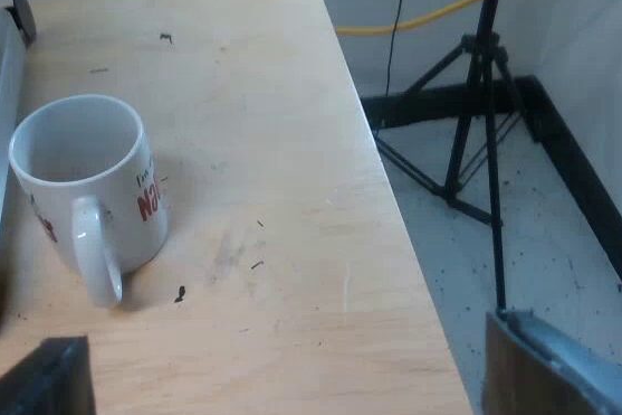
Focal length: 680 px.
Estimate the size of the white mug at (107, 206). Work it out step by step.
Actual size ≈ 12.3 cm
Opposite edges: (56, 100), (137, 269)
Size in pixels = √((137 − 56)² + (269 − 100)²) = 187 px
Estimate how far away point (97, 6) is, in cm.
69.5
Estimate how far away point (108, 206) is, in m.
0.418
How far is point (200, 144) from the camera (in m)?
0.555
